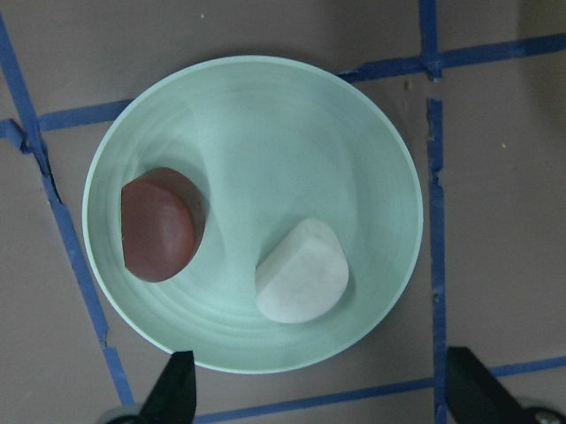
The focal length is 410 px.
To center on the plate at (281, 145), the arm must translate left.
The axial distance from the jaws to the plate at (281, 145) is 9.6cm.
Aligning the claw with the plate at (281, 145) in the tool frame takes 1.5cm left and 8.8cm up.
